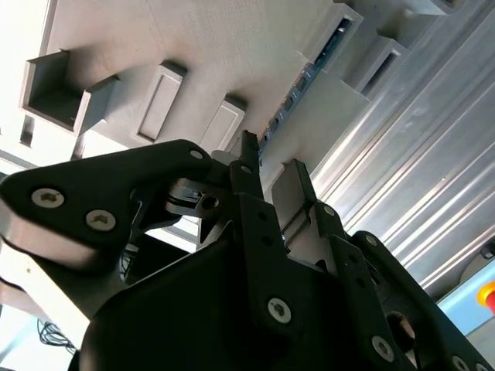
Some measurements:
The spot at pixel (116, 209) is 157 mm above the table.
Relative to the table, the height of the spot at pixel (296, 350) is 182 mm.
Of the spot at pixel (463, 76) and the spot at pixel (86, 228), the spot at pixel (463, 76) is lower.
